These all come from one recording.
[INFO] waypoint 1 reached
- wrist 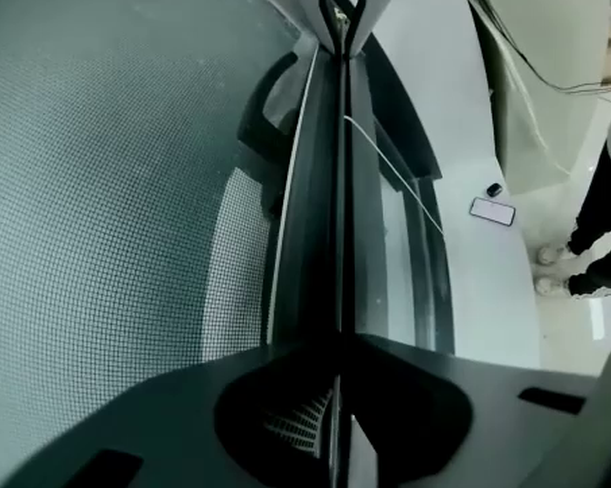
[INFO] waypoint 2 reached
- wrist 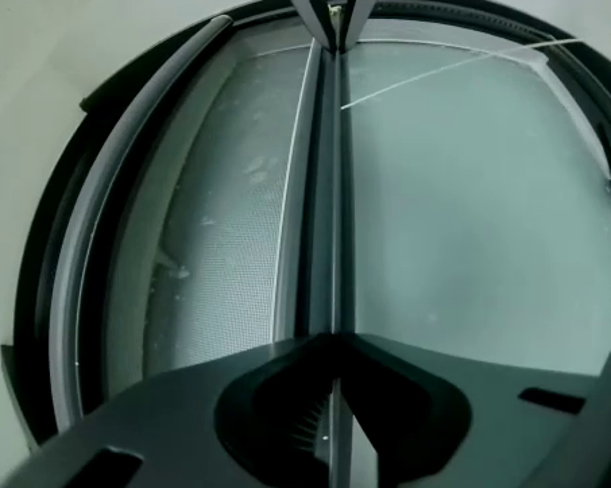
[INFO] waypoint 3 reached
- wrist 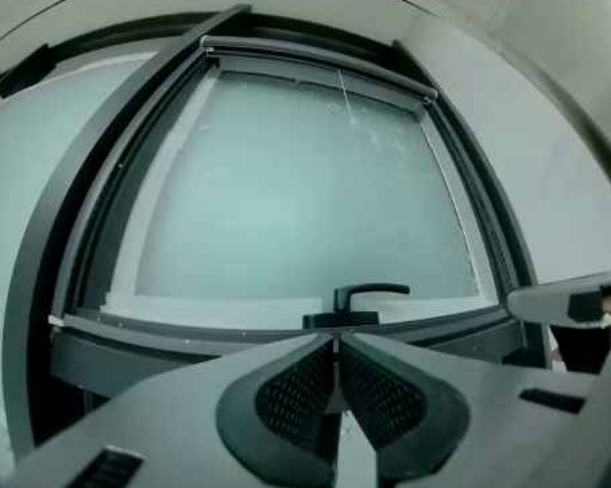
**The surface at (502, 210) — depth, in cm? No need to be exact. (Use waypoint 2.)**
15cm.

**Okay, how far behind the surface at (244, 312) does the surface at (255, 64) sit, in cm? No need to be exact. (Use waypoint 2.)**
Around 15cm, I think.

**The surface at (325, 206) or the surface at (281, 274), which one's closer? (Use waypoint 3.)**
The surface at (281, 274) sits closer.

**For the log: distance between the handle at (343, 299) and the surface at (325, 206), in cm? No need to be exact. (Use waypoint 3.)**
About 19cm apart.

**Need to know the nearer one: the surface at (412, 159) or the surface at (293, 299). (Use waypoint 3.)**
The closer one is the surface at (293, 299).

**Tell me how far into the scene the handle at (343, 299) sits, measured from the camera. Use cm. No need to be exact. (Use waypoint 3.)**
Depth: 30cm.

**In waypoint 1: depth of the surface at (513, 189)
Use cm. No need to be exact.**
71cm.

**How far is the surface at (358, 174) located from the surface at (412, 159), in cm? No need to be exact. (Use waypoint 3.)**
About 22cm.

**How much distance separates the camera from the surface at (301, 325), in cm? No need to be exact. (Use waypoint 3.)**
30cm or so.

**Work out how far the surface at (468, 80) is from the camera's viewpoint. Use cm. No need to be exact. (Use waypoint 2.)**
That's 21cm.

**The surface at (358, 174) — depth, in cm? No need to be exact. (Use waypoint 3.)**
45cm.

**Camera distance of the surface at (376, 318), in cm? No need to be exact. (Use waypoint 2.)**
Roughly 16cm from the viewpoint.

